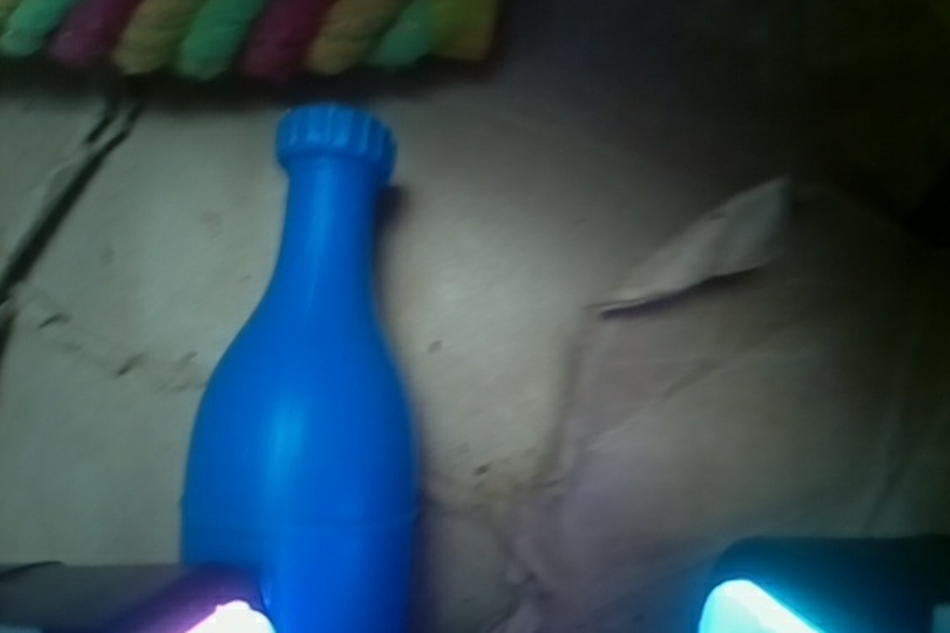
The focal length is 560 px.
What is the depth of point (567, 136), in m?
0.101
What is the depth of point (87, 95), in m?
0.106
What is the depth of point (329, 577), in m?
0.077
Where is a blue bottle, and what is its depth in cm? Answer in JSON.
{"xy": [301, 494], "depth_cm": 7.7}
